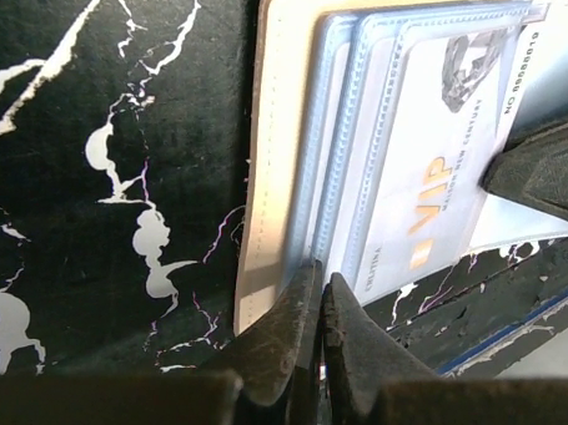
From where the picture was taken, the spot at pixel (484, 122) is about 156 mm away.
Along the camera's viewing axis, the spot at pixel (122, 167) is 111 mm out.
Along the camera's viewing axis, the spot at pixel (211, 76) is 109 mm out.
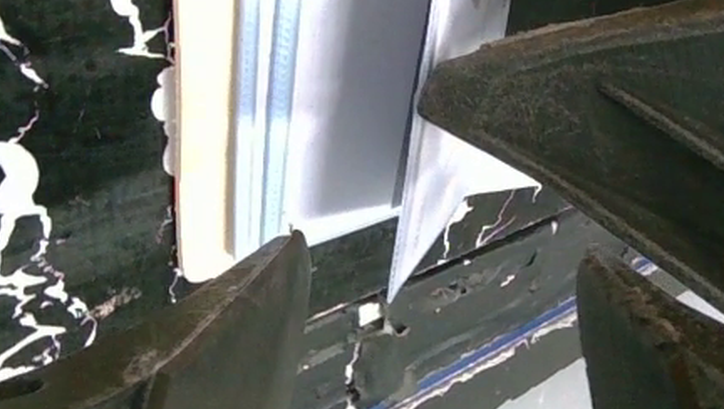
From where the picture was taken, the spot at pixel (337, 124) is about 189 mm away.
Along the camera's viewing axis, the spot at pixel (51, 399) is 65 mm out.
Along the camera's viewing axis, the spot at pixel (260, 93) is 169 mm out.
